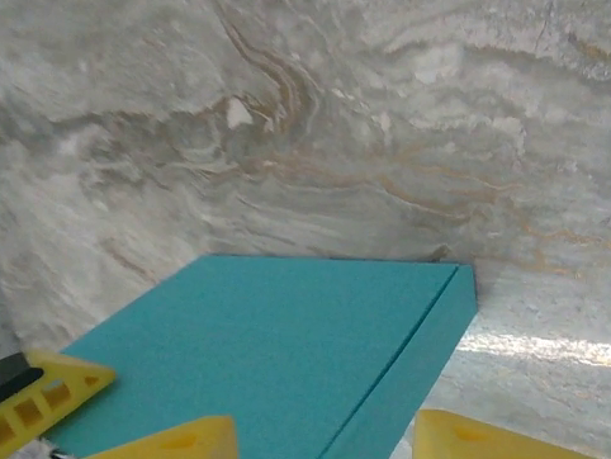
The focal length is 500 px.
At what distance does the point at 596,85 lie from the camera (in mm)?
186

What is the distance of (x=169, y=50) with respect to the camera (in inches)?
13.29

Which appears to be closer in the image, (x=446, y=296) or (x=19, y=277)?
(x=446, y=296)

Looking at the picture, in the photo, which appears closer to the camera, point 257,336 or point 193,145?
point 257,336

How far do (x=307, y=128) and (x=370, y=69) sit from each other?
51mm

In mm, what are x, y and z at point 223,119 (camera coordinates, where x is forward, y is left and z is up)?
(320, 52, 70)

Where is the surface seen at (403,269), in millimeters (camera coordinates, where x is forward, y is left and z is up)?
(244, -49, -20)

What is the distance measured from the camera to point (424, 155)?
9.38 inches

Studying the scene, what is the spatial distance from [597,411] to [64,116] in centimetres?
45.7

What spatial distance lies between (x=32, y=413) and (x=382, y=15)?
23.1 centimetres

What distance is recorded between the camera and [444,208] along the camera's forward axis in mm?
238

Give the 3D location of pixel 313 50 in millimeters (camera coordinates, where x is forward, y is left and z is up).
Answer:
(264, -5, 94)

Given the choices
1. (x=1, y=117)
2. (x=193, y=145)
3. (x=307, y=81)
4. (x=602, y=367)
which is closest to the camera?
(x=602, y=367)

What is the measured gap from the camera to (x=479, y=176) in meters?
0.22

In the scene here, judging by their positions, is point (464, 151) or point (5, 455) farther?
point (464, 151)

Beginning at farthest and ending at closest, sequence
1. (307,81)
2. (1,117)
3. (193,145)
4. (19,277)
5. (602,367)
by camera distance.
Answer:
(19,277) → (1,117) → (193,145) → (307,81) → (602,367)

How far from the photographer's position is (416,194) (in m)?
0.25

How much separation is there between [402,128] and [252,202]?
11.8 centimetres

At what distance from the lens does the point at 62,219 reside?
0.51 m

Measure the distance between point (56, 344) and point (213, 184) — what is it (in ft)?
1.29

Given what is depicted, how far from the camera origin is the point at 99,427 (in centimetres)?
19.4

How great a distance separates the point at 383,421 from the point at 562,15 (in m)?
0.17

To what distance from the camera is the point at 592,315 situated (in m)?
0.20
